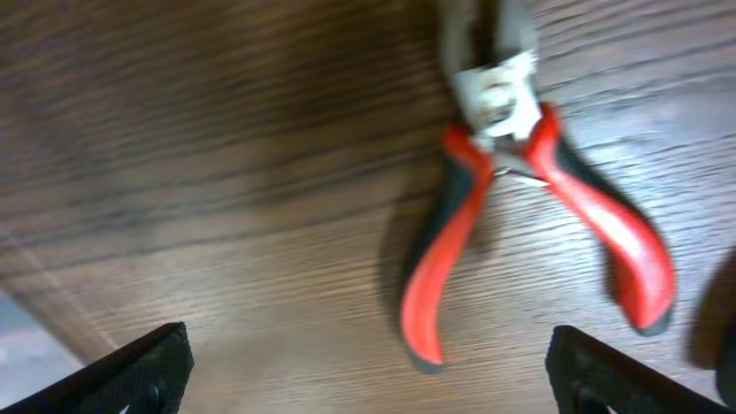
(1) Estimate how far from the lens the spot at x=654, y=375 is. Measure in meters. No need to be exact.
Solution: 0.07 m
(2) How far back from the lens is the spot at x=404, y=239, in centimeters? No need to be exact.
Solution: 11 cm
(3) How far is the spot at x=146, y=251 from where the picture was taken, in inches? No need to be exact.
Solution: 5 in
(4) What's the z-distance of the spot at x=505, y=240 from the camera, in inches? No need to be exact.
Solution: 4 in
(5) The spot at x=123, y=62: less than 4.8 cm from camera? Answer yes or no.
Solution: no
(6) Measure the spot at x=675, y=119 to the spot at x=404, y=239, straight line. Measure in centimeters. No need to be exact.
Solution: 7 cm
